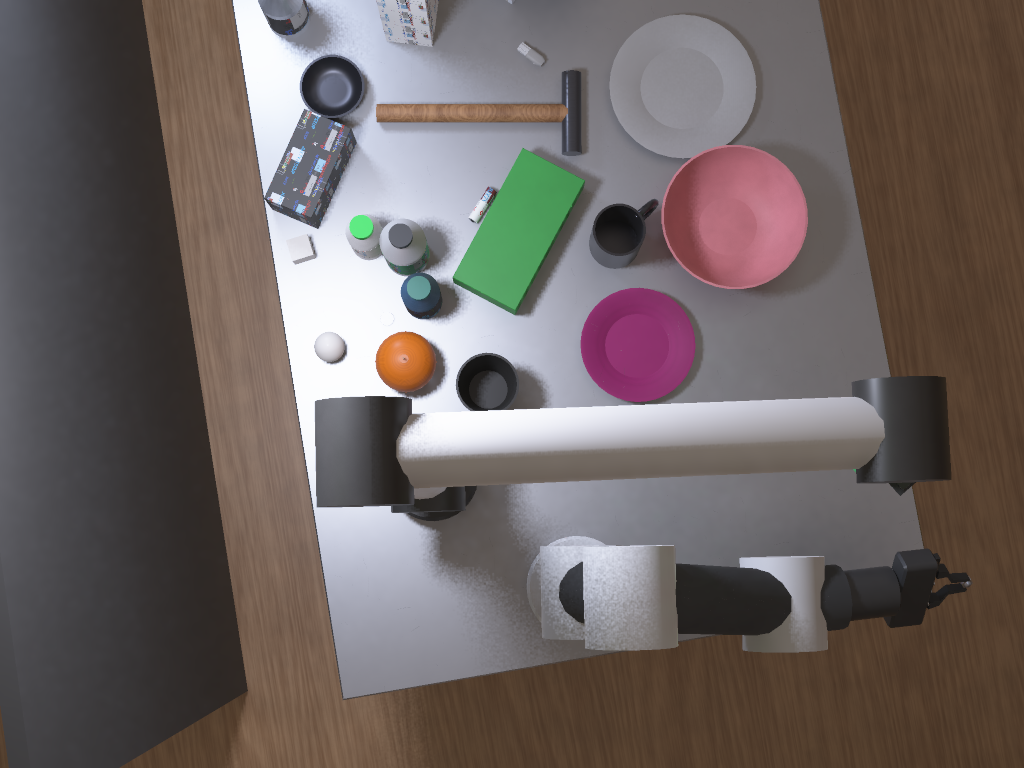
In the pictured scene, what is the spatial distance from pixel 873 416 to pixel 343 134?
34.27 inches

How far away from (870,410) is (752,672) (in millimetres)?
1295

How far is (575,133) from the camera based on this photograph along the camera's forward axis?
215.4 centimetres

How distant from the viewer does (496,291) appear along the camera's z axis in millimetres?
2112

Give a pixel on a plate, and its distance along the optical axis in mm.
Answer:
(637,344), 2150 mm

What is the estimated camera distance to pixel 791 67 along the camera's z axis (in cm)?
218.9

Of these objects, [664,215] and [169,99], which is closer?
[664,215]

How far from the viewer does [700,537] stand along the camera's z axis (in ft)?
6.989

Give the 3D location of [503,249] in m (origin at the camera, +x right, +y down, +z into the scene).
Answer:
(-0.011, -0.175, 2.117)

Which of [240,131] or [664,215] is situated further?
[240,131]

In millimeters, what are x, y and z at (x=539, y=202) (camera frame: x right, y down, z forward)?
(36, -237, 2123)

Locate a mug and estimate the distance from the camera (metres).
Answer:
(619, 233), 2.163 metres

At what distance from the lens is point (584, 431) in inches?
59.18

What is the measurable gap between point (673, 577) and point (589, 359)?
47.4 cm

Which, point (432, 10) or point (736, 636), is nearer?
point (432, 10)

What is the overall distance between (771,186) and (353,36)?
1.957 ft

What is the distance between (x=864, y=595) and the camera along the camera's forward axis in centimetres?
190.6

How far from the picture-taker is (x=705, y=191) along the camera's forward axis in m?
2.163

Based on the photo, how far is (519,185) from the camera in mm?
2125
